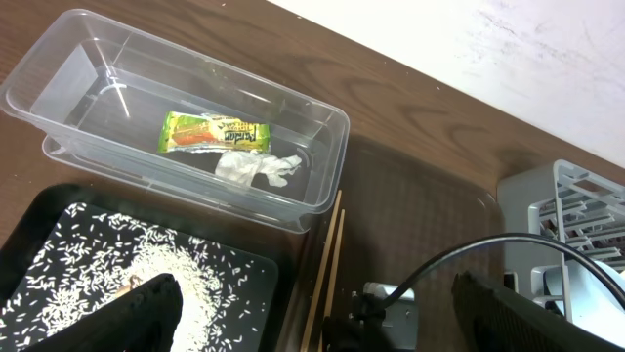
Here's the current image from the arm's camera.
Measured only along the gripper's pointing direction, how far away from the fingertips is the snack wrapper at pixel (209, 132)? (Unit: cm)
32.1
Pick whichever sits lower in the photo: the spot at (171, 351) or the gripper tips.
the spot at (171, 351)
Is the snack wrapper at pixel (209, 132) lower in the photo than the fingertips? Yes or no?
no
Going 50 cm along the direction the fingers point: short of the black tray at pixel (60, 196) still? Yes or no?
no
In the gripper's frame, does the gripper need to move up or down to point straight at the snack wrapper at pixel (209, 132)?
down
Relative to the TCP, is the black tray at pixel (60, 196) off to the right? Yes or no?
no
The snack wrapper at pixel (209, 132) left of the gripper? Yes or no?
yes
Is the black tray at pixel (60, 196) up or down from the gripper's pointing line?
down
